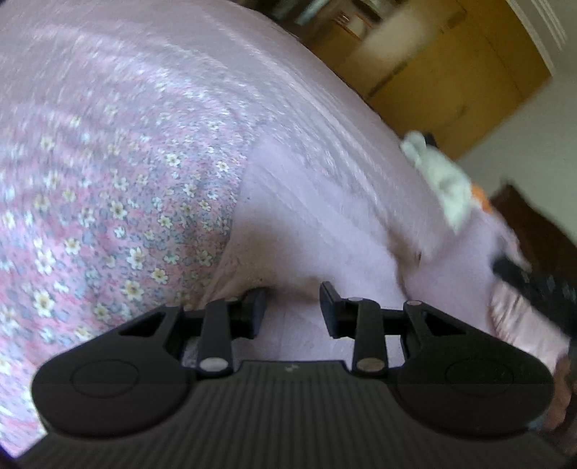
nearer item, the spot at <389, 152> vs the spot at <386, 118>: The spot at <389, 152>
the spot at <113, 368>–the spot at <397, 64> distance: 278.6 centimeters
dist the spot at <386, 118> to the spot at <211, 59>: 253.4 centimeters
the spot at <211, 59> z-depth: 31.4 centimeters
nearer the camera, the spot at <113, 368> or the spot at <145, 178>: The spot at <113, 368>
